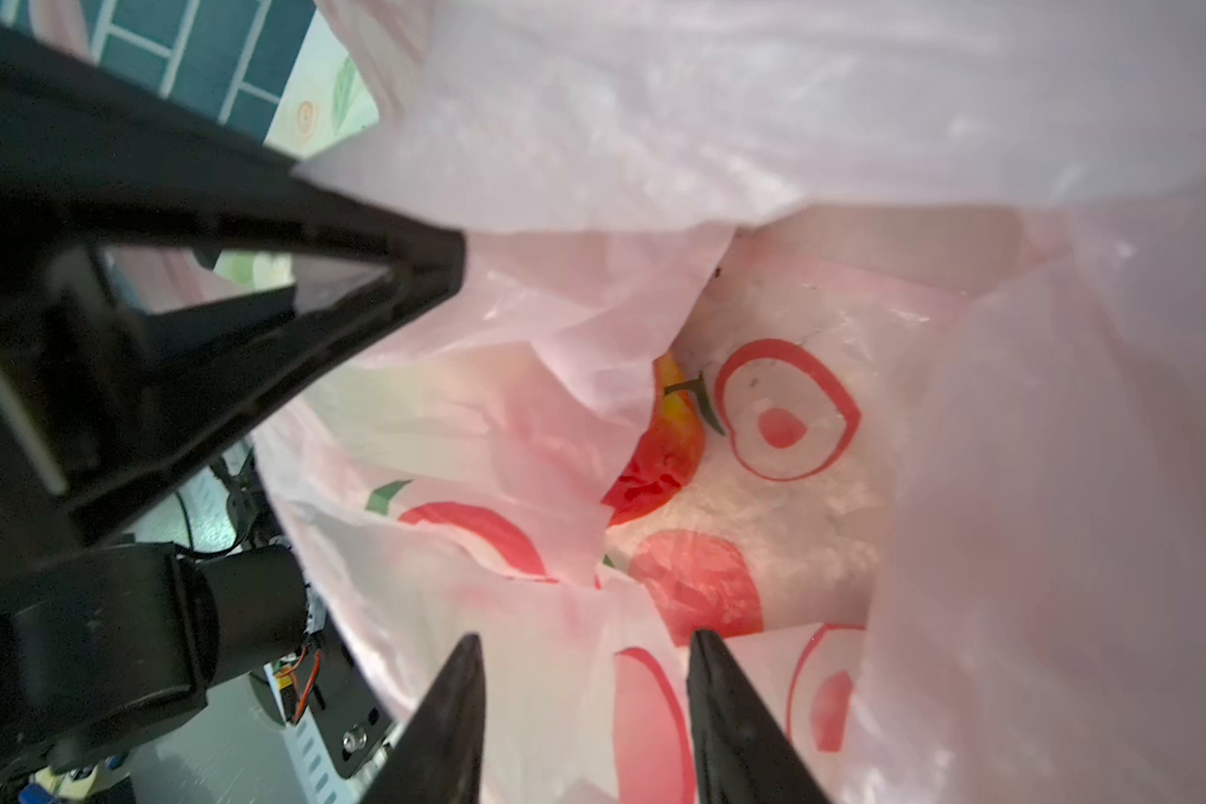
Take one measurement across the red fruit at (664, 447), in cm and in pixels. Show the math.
Real size ≈ 5.4 cm
Edges: (637, 519), (690, 382)
Size in the image = √((690 - 637)² + (519 - 382)²) = 147 px
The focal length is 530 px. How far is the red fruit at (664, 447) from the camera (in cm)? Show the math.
Depth = focal length × real size / size in the image = 530 × 5.4 / 147 = 19.5 cm
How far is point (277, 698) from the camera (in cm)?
35.0
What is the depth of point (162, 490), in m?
0.082
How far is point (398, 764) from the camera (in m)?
0.066
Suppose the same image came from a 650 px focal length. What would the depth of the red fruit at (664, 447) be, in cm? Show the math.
Depth = focal length × real size / size in the image = 650 × 5.4 / 147 = 23.9 cm
